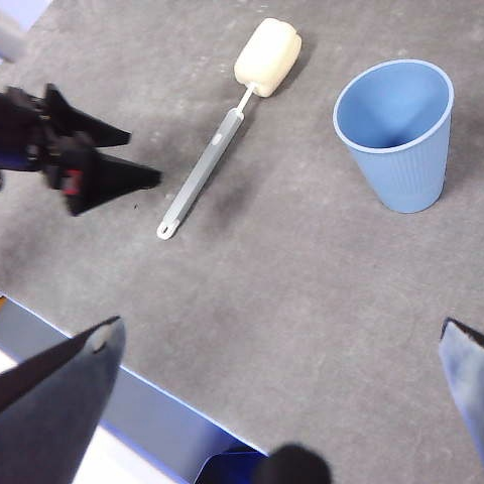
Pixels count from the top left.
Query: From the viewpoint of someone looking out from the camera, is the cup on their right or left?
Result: right
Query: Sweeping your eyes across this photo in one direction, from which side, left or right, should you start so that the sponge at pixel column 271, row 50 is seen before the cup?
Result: left
